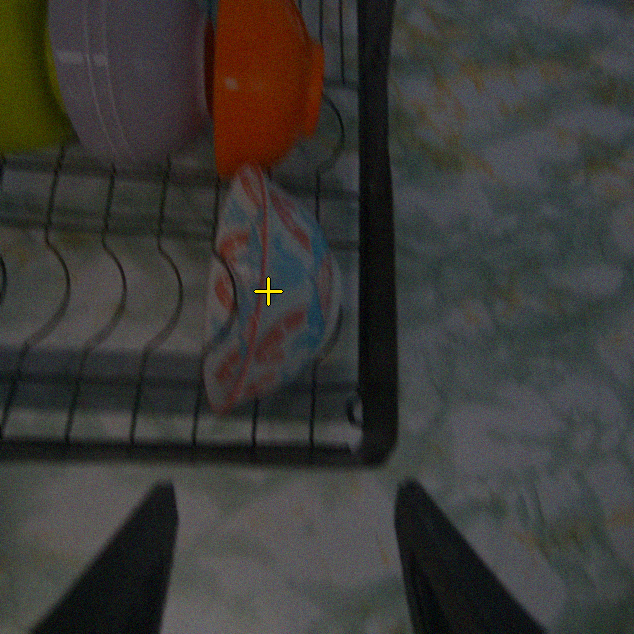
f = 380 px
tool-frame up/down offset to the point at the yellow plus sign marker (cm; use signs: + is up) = 2.0
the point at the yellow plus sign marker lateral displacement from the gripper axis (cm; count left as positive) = 0.4
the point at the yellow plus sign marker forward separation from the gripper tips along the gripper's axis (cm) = 7.1
